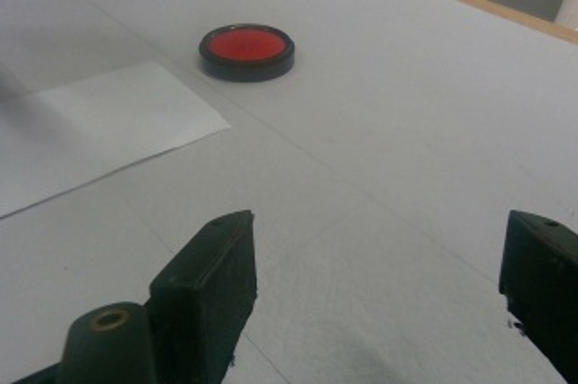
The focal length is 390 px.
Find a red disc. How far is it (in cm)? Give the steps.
Position in the image: (243, 43)
Edge pixels: (209, 44), (284, 44)
Apparent span = 284 - 209 = 75 px
Actual span ~ 5.4 cm
Distance from the camera = focal length * actual span / apparent span = 390 * 5.4 / 75 = 28.1 cm
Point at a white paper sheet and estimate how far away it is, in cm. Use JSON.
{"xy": [49, 139], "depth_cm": 21.5}
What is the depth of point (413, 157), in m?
0.228
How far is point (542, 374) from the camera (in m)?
0.145
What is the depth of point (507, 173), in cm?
22.4
